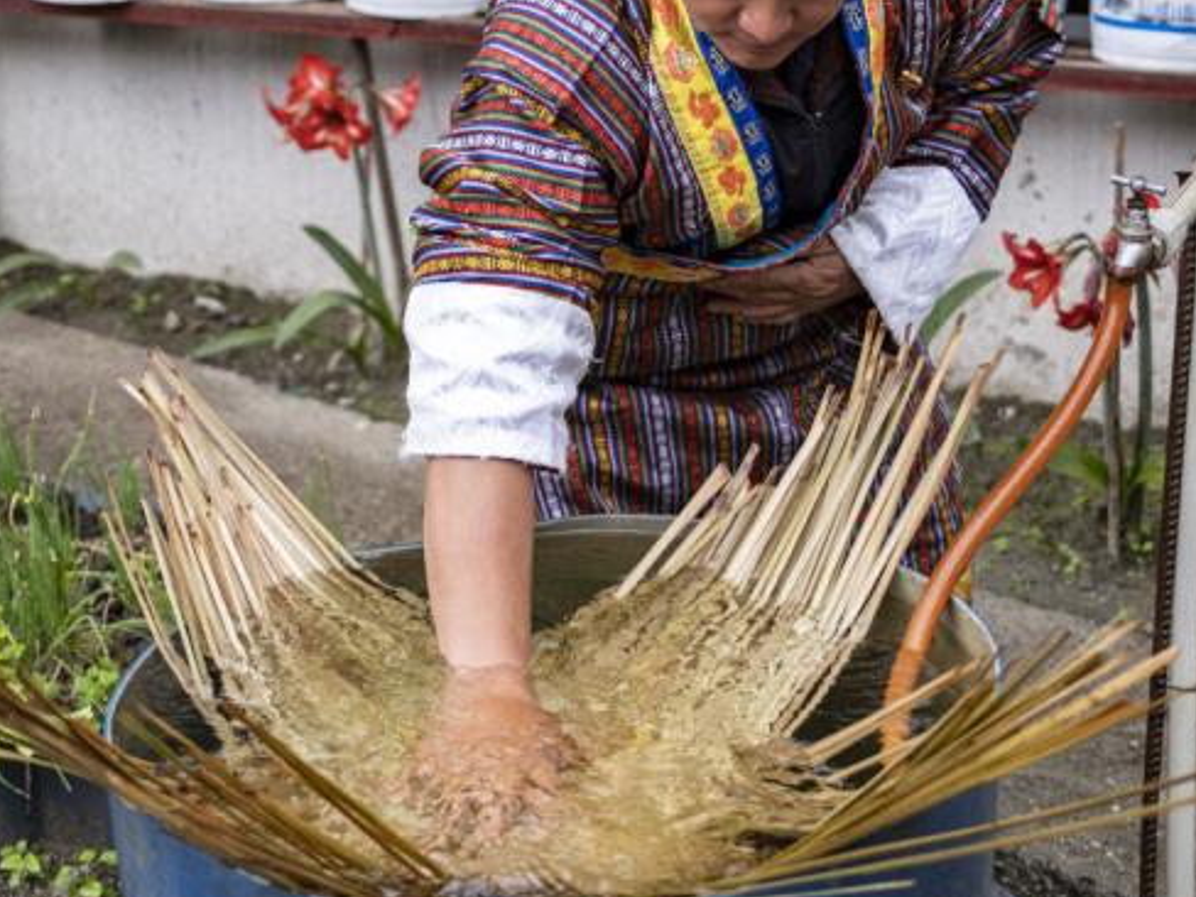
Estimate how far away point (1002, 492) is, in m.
1.728
